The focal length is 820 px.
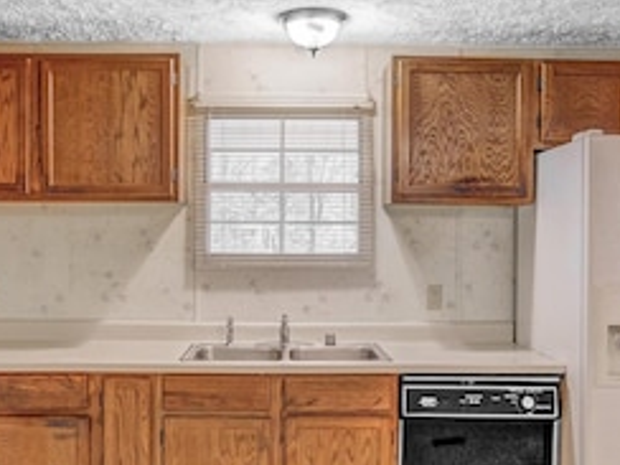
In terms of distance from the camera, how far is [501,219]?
4.00m

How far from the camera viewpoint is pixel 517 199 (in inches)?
144

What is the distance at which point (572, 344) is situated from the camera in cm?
318

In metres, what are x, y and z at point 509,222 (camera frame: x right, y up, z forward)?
(0.96, 0.05, 4.00)

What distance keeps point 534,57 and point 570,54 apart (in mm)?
247

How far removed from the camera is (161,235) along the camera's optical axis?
3.92 meters

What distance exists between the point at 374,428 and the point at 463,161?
1232 millimetres

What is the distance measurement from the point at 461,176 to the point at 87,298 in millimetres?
1835

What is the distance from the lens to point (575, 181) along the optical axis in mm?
3148

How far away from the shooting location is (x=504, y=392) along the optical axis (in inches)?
129

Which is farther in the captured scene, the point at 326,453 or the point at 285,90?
the point at 285,90

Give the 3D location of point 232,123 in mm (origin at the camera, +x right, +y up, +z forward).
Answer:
(-371, 523, 3918)

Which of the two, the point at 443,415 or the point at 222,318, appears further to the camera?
the point at 222,318

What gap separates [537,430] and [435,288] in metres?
0.91

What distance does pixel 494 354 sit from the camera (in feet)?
11.6

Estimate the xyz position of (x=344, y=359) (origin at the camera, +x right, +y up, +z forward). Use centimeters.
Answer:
(15, -57, 370)

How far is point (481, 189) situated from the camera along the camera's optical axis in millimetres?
3656

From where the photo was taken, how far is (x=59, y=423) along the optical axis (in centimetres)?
325

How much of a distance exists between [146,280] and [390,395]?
52.5 inches

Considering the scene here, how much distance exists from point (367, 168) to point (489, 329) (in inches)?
38.0

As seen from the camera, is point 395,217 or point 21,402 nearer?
point 21,402
